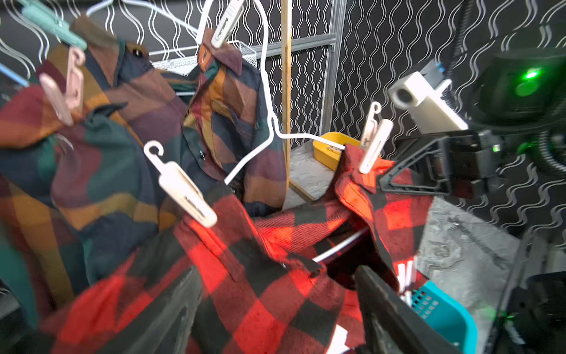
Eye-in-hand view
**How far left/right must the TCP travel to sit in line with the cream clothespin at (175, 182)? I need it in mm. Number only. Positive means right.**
-75

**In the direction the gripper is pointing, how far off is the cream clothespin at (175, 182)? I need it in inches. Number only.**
2.4

